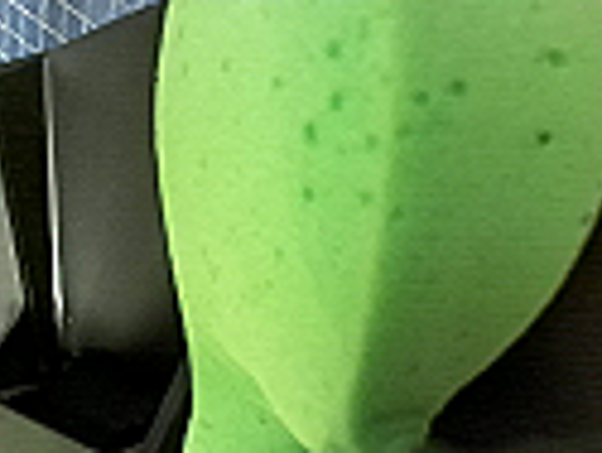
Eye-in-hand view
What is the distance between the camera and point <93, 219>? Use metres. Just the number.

0.323

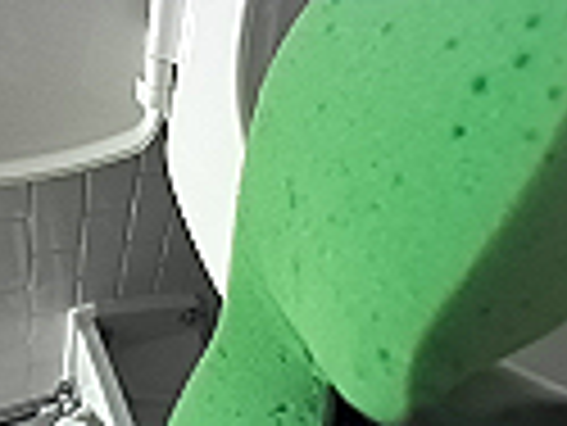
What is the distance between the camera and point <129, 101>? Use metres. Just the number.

0.324

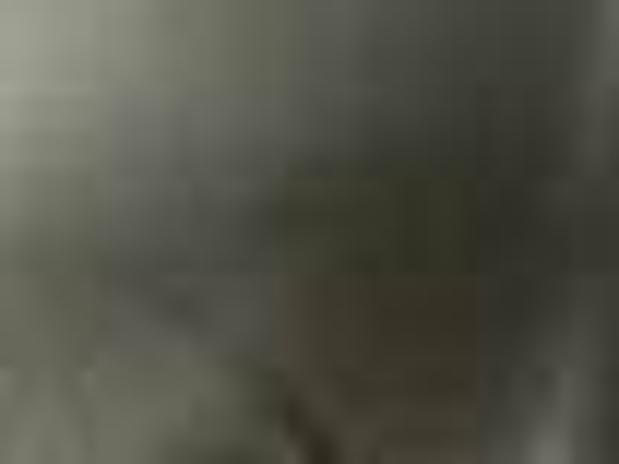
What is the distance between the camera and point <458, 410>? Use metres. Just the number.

0.183

